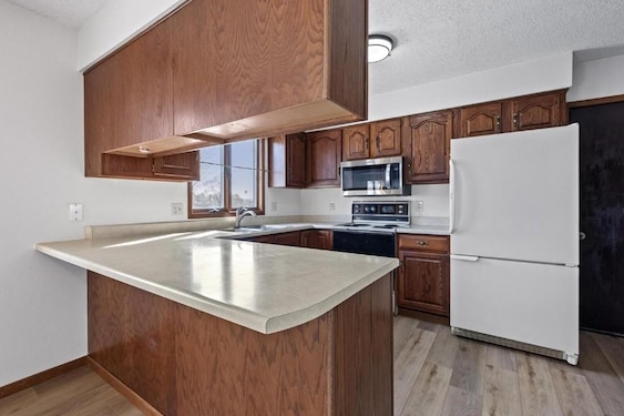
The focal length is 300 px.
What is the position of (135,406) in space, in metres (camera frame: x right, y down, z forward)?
(-0.99, 1.11, 1.62)

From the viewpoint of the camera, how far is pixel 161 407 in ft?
4.83

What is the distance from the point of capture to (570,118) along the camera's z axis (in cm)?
282

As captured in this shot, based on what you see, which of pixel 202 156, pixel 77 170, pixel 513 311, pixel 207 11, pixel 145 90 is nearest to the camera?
pixel 207 11

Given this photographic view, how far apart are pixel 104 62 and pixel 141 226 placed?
1.13 m

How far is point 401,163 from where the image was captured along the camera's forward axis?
124 inches

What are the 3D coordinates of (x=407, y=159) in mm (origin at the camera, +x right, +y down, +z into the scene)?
(1002, -519, 3192)

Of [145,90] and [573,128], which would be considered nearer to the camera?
[145,90]

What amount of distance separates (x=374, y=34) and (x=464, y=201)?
1.48 m

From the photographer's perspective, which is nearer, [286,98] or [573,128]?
[286,98]

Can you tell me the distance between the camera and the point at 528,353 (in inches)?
90.8

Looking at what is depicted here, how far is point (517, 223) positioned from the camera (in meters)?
2.30

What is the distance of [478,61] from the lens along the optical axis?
2611mm

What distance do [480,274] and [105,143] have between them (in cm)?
288

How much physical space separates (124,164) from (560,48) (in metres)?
3.39

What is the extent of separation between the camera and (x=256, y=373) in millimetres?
1093

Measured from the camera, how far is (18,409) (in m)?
1.58

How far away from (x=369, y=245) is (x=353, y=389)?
2.09 metres

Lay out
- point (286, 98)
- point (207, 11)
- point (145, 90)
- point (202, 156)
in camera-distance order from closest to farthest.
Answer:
1. point (286, 98)
2. point (207, 11)
3. point (145, 90)
4. point (202, 156)

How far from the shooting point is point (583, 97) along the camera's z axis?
2.71 meters

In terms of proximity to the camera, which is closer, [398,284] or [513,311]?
[513,311]

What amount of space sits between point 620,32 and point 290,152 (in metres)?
2.91

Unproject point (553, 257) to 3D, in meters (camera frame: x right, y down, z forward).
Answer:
(1.70, 0.35, 2.18)
